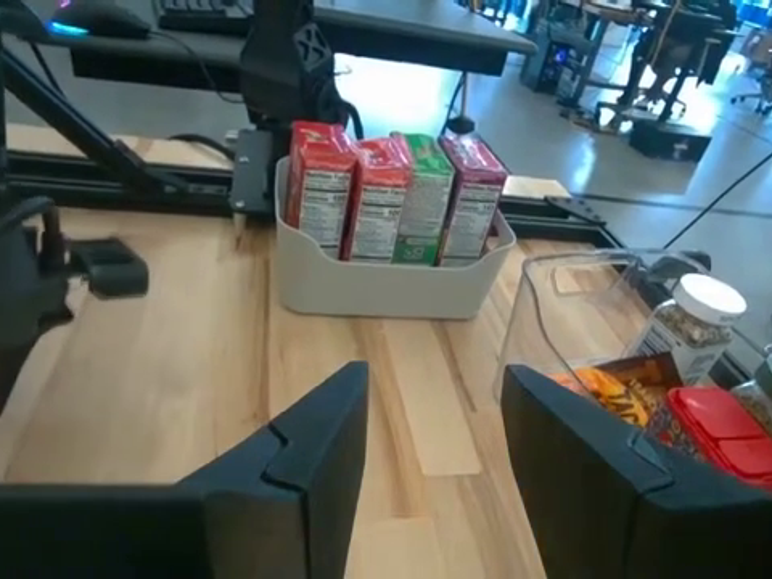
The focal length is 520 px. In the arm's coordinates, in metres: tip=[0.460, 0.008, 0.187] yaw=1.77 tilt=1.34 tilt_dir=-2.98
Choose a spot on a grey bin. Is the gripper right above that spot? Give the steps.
Grey bin: pixel (386, 287)
Where the gripper would land: below the image
Gap right in the image ≈ 0.008 m
Gap up in the image ≈ 0.273 m
Image right, in the arm's axes = (cos(yaw), sin(yaw)) = (cos(1.77), sin(1.77)) = (-0.198, 0.980)
Image up, in the arm's axes = (-sin(yaw), cos(yaw)) = (-0.980, -0.198)
Move = gap right × image right + gap up × image up = 0.008 × (-0.198, 0.980) + 0.273 × (-0.980, -0.198) = (-0.269, -0.046) m
Target = tip + move = (0.460, 0.008) + (-0.269, -0.046) = (0.191, -0.038) m
Distance to move = √((-0.269)² + (-0.046)²) = 0.273 m
Lined up (within 0.02 m)? 0.273 ≥ 0.02, so no
